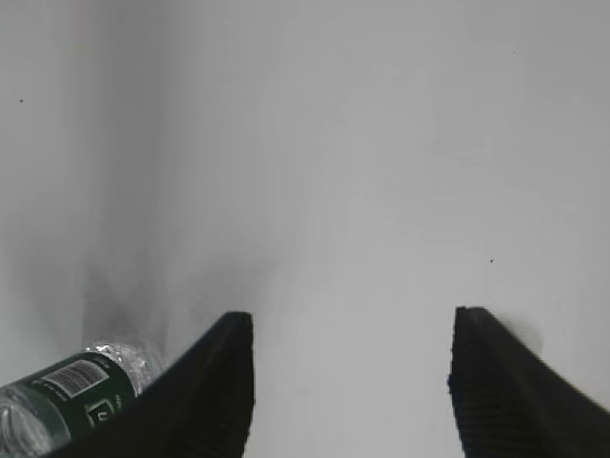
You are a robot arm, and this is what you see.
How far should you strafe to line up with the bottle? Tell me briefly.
About 0.152 m to the left, I think.

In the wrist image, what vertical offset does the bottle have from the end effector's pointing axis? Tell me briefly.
Should be 0.125 m down.

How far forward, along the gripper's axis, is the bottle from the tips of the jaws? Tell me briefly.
About 0.128 m.

